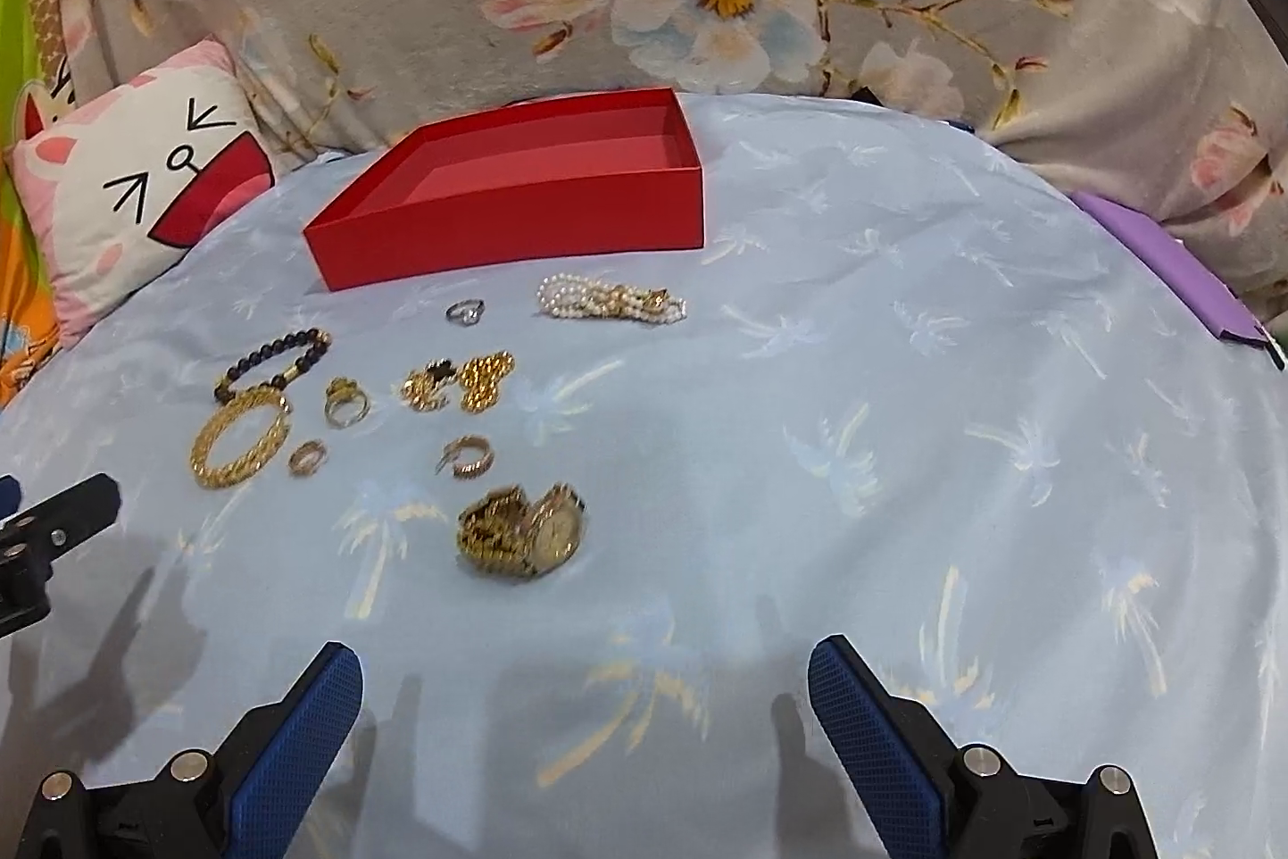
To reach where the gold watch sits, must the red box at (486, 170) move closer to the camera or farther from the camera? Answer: closer
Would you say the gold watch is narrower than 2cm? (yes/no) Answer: No
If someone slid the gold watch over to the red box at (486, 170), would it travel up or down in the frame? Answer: up
